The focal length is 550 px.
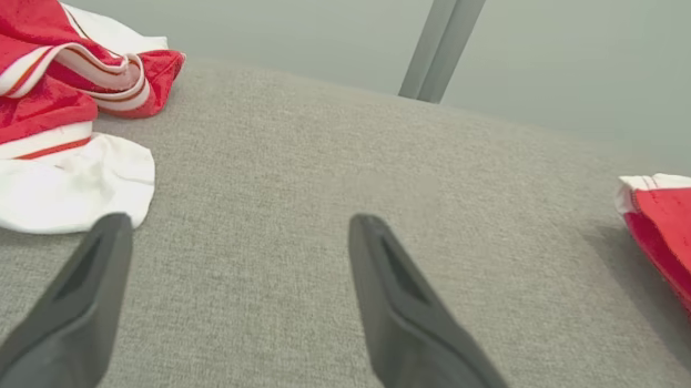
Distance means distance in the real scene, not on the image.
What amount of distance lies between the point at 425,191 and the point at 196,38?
539mm

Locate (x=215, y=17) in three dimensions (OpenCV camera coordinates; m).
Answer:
(-0.182, -0.254, 0.756)

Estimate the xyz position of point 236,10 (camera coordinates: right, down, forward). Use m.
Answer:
(-0.152, -0.261, 0.756)

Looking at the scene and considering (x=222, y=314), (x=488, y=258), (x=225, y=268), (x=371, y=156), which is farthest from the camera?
(x=371, y=156)

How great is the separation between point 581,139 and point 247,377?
43.4cm

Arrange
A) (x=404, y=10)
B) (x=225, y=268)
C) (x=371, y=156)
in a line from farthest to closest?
1. (x=404, y=10)
2. (x=371, y=156)
3. (x=225, y=268)

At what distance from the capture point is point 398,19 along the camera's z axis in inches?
31.56

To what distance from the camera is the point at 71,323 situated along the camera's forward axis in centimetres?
7.1

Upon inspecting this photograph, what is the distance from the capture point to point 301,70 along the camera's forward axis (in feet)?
2.68

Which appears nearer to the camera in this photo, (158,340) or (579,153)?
(158,340)

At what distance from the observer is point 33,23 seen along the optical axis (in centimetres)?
31.7

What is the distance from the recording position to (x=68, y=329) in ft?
0.23

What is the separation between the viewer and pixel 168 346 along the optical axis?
20.4 centimetres

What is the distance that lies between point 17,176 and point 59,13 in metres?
0.17

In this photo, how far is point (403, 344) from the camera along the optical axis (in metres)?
0.08

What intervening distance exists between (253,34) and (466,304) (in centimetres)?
60.7

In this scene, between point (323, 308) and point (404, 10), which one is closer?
point (323, 308)

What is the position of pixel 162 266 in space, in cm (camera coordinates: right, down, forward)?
(-8.1, 3.3, 23.3)

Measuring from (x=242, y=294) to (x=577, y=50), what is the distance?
0.78 m

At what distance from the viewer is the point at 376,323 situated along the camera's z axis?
88 millimetres

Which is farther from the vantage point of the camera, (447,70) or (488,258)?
(447,70)

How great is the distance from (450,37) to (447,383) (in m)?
0.82

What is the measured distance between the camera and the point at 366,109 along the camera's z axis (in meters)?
0.45
